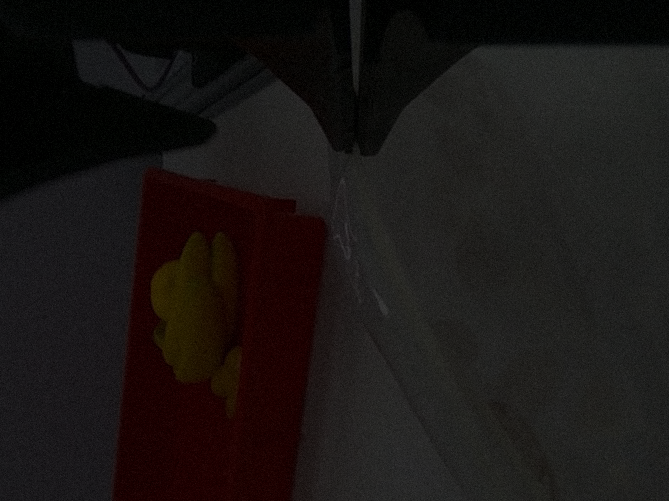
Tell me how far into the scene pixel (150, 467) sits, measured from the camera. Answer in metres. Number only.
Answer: 0.74
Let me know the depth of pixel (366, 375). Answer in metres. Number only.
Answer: 0.47
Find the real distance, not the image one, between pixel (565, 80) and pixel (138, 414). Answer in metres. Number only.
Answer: 0.63
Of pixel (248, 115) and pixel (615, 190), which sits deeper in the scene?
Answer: pixel (248, 115)
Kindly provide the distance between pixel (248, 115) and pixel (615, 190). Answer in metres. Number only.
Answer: 0.43
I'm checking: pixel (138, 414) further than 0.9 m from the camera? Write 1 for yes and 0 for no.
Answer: 0
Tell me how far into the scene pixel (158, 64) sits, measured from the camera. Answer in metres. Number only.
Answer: 0.85
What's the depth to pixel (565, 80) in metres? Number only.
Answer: 0.32
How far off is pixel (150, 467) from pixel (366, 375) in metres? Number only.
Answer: 0.42
